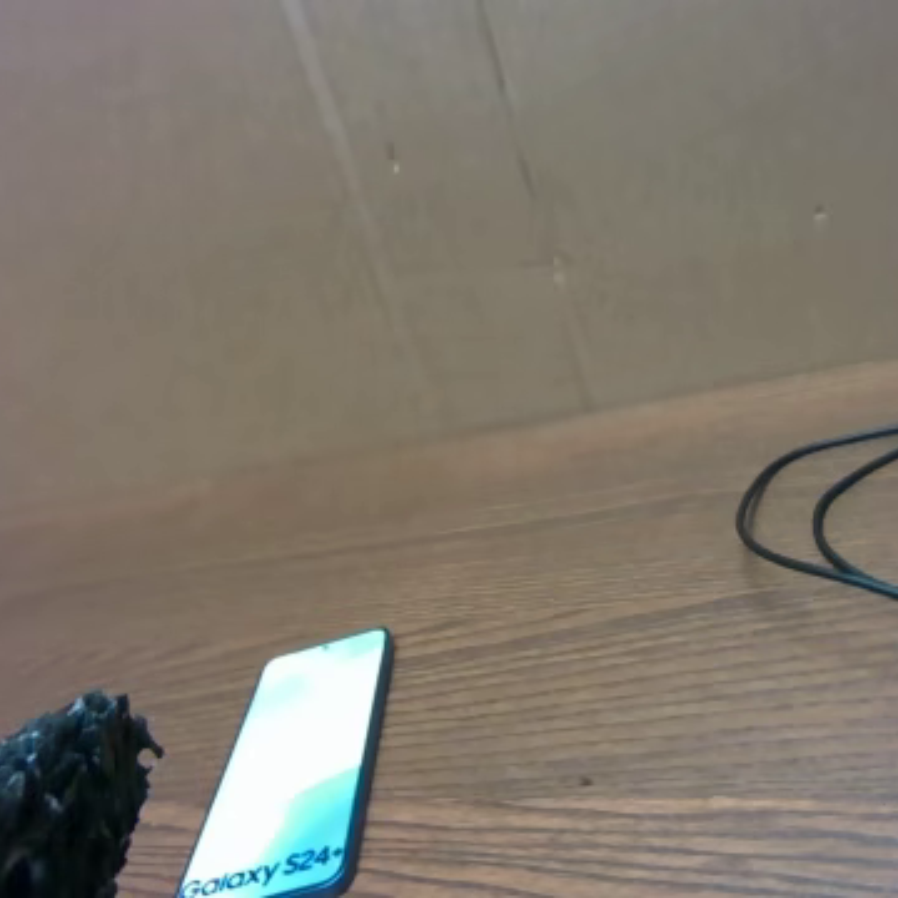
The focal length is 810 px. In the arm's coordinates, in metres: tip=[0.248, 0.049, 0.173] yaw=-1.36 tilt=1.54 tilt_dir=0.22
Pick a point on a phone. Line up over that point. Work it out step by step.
Phone: pixel (285, 821)
Where the gripper would land: below the image
Offset right in the image ≈ -0.169 m
Offset up in the image ≈ 0.167 m
Image right, in the arm's axes = (cos(yaw), sin(yaw)) = (cos(-1.36), sin(-1.36)) = (0.209, -0.978)
Image up, in the arm's axes = (-sin(yaw), cos(yaw)) = (0.978, 0.209)
Move = offset right · image right + offset up · image up = -0.169 · (0.209, -0.978) + 0.167 · (0.978, 0.209) = (0.128, 0.200) m
New position = tip + move = (0.248, 0.049) + (0.128, 0.200) = (0.376, 0.249) m
Distance to move = √(0.128² + 0.200²) = 0.237 m
Already lined up (within 0.02 m)? 0.237 ≥ 0.02, so no
